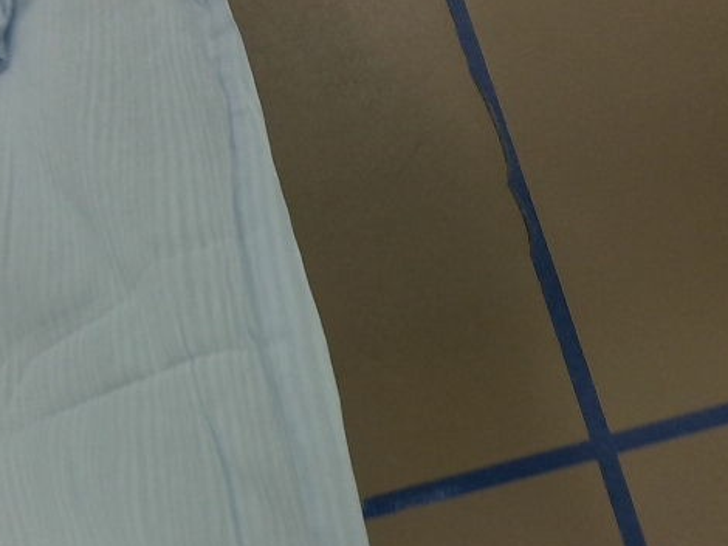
what is distance of the surface at (501,58) to the camera
Say it as you would aloud.

Forty centimetres.

Not the pixel distance, the real one: how far is the surface at (558,138) from the surface at (696,10)? Say it as you would aloud.

Eleven centimetres.

Camera-to-surface at (558,138) range? Say it as you would aloud.

Thirty-nine centimetres.

Tell me how far into the scene the surface at (2,174) sits, measured from the camera. Say it as you would aloud.

Thirty-seven centimetres.

Depth to the surface at (696,10), please. Say it as you would aloud.

Forty-one centimetres.

Find the distance between the surface at (363,56) and the camera. Say it as you would aloud.

Forty centimetres.

